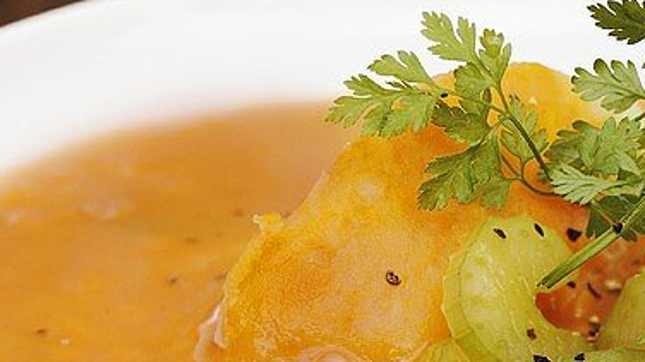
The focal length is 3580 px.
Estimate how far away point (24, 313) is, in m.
0.55
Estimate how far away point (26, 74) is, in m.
0.61
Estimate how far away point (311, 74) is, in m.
0.64
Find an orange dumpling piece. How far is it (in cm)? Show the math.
Position in the image: (369, 251)
Edge pixels: (230, 357), (573, 93)
Span in the image = √((573 - 230)² + (357 - 93)²) = 433 px
True span ≈ 6.4 cm
Distance from the camera = focal length × true span / span in the image = 3580 × 6.4 / 433 = 52.9 cm
